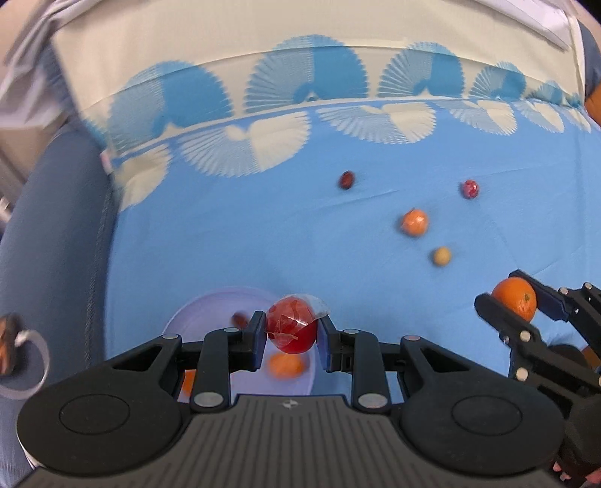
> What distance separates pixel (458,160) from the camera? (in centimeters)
I'd estimate 45 centimeters.
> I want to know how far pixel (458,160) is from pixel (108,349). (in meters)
I'd say 0.68 meters.
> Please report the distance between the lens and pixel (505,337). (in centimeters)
It's roughly 13 centimeters from the lens.
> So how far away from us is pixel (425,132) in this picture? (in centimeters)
I'd say 50 centimeters.
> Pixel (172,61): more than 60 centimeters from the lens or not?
No.
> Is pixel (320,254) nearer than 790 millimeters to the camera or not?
Yes.
